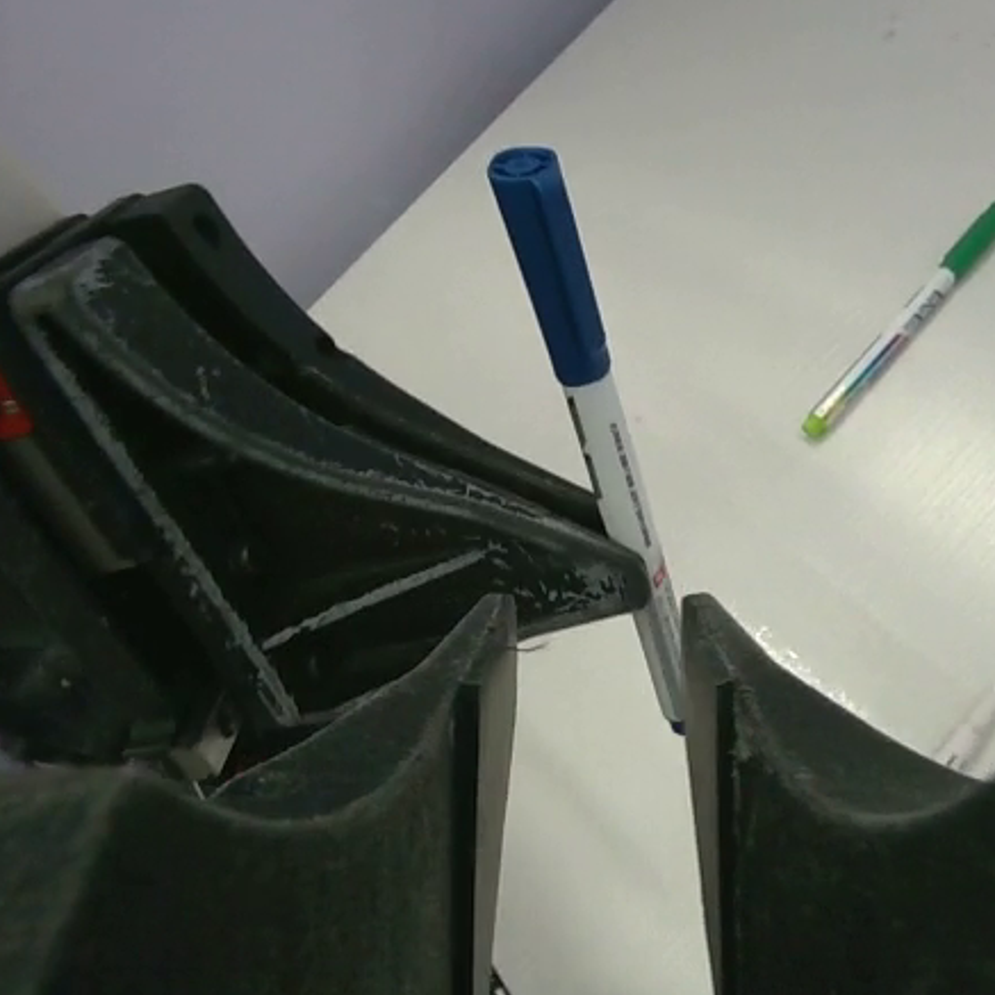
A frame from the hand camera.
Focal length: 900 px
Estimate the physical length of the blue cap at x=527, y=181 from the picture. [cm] 4.1 cm
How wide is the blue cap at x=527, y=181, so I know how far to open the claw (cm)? 1.1 cm
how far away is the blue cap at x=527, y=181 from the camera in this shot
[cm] 14.3 cm
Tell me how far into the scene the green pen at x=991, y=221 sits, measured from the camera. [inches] 16.3 in
